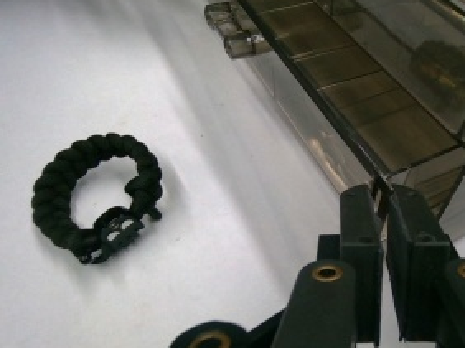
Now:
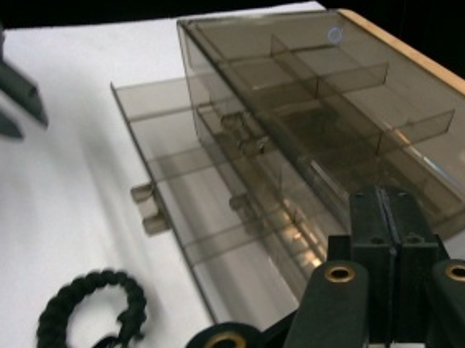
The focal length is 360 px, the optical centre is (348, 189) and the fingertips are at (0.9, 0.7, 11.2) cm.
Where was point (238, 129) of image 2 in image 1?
out of view
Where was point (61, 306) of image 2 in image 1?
[60, 175]
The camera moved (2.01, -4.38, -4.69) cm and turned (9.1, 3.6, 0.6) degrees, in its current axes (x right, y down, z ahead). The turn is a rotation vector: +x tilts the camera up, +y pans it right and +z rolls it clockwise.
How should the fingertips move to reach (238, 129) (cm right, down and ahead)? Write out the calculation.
Match in image 1: out of view, so can't triangulate
Depth ≈ 20.6 cm
Right of the camera = (x − centre x) × depth / focal length = (238 − 348) × 20.6 / 360 = -6.3 cm
Down from the camera = (y − centre y) × depth / focal length = (129 − 189) × 20.6 / 360 = -3.4 cm
Offset = (right, down, depth) − fingertips = (-6.3, -3.4, 20.6) − (0.9, 0.7, 11.2) = (-7.2, -4.1, 9.4) cm
Between the fingers? no
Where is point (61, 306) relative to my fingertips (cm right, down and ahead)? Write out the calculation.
Match in image 1: (60, 175)
Lens distortion: small
With the camera's turn undone = (60, 175) rotated by (-9.1, -3.6, -0.6) degrees = (19, 237)
Disparity in y = 237 − 306 = -69 px
Pixels from centre = 237 − 189 = 48 px
Depth = (focal length × move down − pixels from centre × move ahead) / disparity = (360 × (-4.38) − 48 × (-4.69)) / (-69) = (-1576.8 − (-225.12)) / (-69) = -1351.68 / (-69) = 19.6 cm
Right of the camera ≈ -15.8 cm
Down from the camera ≈ 6.5 cm
Offset = (right, down, depth) − fingertips = (-15.8, 6.5, 19.6) − (0.9, 0.7, 11.2) = (-16.7, 5.8, 8.4) cm
Between the fingers? no
